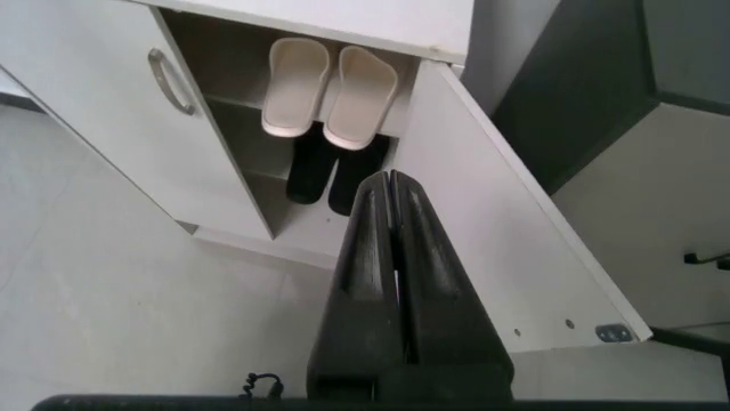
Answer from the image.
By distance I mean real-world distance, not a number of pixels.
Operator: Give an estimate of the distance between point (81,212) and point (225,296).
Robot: Approx. 53.1 cm.
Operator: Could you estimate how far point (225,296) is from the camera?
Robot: Approx. 106.5 cm.
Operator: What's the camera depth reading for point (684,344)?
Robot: Approx. 108.1 cm.
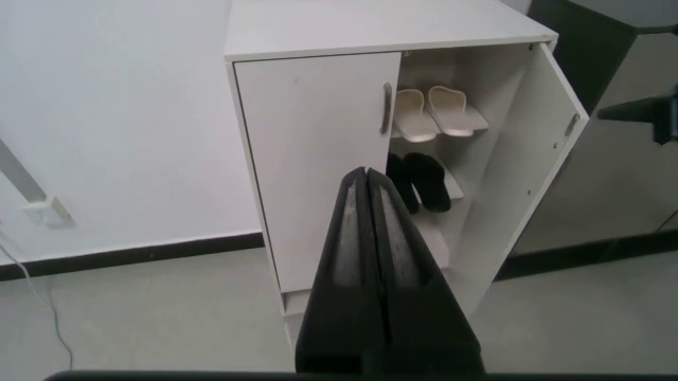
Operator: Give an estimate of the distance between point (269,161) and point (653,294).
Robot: Approx. 139.2 cm.
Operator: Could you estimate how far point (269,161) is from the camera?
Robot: Approx. 62.0 cm.
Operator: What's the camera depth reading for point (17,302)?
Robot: Approx. 108.0 cm.
